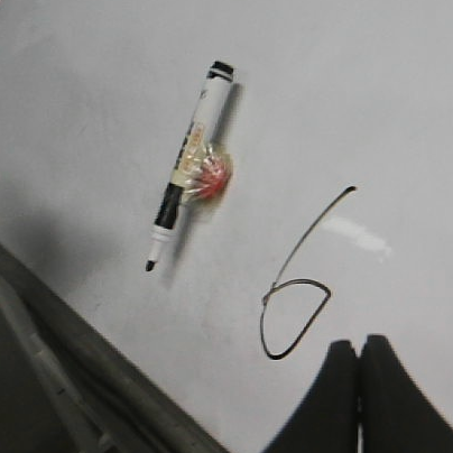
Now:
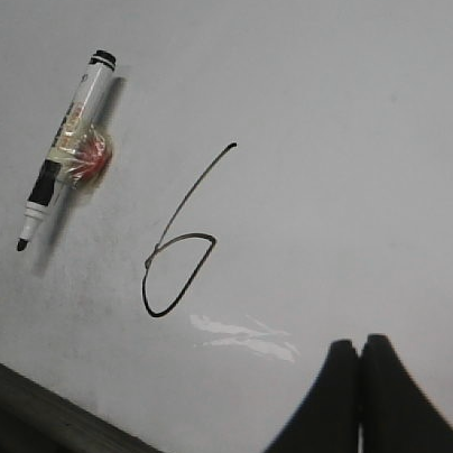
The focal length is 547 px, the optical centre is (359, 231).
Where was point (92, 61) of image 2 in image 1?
[210, 74]
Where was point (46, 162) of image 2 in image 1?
[170, 185]
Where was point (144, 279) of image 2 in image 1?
[261, 316]
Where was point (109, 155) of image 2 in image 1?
[228, 174]
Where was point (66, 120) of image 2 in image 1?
[187, 141]
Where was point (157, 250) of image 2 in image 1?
[274, 289]
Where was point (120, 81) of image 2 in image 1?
[238, 88]
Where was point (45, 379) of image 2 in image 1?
[173, 393]
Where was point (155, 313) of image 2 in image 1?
[272, 354]
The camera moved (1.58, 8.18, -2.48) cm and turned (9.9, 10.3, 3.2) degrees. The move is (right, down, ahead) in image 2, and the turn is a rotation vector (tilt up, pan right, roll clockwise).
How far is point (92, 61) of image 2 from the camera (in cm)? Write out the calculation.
Match in image 1: (210, 74)
Lens distortion: small
With the camera's turn undone = (210, 74) rotated by (-9.9, -10.3, -3.2) degrees = (98, 177)
Shift in y = 177 - 61 = 116 px
Pixels from centre = 177 - 231 = -54 px
Depth = (focal length · move down - pixels from centre · move ahead) / shift = (547 · 8.18 - (-54) · (-2.48)) / 116 = (4474.46 - 133.92) / 116 = 4340.54 / 116 = 37.4 cm
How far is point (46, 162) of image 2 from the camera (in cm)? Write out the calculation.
Match in image 1: (170, 185)
Lens distortion: small
With the camera's turn undone = (170, 185) rotated by (-9.9, -10.3, -3.2) degrees = (51, 295)
Shift in y = 295 - 162 = 133 px
Pixels from centre = 295 - 231 = 64 px
Depth = (focal length · move down - pixels from centre · move ahead) / shift = (547 · 8.18 - 64 · (-2.48)) / 133 = (4474.46 - (-158.72)) / 133 = 4633.18 / 133 = 34.8 cm
